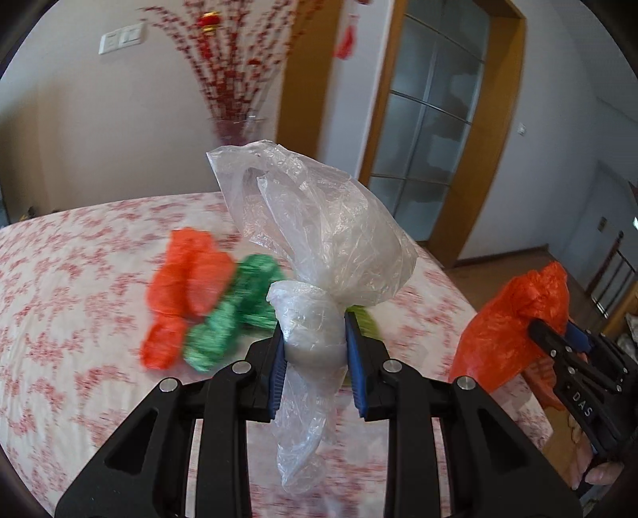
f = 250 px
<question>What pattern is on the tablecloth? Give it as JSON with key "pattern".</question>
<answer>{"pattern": "reddish-pink floral-looking print on white"}</answer>
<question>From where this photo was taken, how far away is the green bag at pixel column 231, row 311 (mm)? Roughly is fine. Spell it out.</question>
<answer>One hundred ninety-eight millimetres.</answer>
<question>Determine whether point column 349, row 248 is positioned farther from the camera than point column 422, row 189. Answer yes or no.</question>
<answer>No.</answer>
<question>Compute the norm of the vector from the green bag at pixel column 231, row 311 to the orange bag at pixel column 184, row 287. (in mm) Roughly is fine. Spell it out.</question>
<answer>Fifty-three millimetres.</answer>
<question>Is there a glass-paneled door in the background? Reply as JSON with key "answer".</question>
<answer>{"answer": "yes"}</answer>
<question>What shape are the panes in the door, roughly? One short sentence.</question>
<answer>The panes are roughly rectangular.</answer>
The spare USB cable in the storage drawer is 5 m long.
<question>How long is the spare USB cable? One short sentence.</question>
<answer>The spare USB cable is 5 m long.</answer>
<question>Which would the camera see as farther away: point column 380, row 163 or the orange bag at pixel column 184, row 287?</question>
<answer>Point column 380, row 163.</answer>
